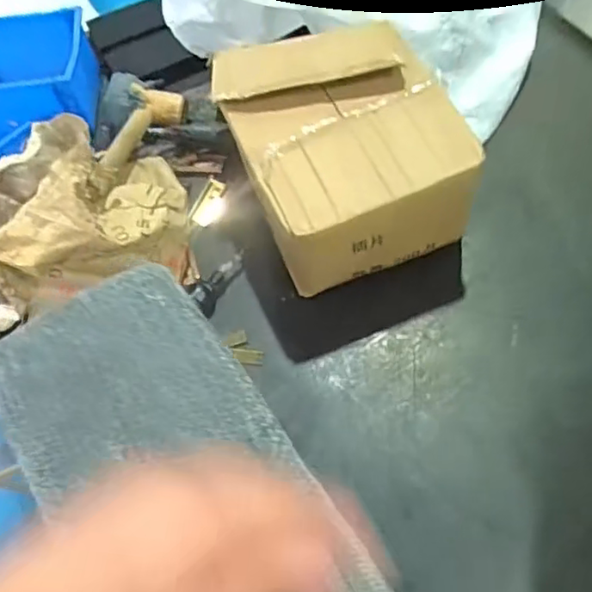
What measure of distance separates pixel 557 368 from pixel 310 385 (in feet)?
1.118

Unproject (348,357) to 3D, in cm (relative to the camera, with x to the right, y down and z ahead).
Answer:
(7.7, 8.9, 87.6)

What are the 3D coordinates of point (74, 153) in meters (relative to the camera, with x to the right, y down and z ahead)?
(-0.272, -0.175, 0.741)

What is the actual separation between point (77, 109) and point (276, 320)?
0.492 m

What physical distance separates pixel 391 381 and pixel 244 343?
0.220 meters

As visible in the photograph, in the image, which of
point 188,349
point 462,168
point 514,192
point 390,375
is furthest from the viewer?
point 514,192

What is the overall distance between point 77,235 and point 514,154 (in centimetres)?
69.2

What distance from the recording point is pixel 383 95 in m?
0.832

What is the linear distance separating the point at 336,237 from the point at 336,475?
316 mm

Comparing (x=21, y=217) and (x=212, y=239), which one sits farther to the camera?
(x=212, y=239)

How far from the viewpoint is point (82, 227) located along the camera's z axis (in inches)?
29.71

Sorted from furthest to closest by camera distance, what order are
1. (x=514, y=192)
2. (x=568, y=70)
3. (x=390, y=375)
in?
(x=568, y=70) > (x=514, y=192) > (x=390, y=375)

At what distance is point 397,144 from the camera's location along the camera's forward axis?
778 millimetres

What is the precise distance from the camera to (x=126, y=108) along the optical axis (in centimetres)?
103.1

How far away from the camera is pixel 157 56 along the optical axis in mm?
1131

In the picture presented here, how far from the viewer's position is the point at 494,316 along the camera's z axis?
882 millimetres

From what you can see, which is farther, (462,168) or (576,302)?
(576,302)

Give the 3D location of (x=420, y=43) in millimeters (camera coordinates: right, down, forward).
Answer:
(196, -399, 952)

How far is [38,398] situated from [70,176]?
17.76 inches

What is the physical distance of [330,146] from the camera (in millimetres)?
779

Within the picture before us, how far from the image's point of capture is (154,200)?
0.864 metres

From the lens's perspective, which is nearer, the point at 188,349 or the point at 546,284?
the point at 188,349

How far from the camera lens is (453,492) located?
2.576 ft
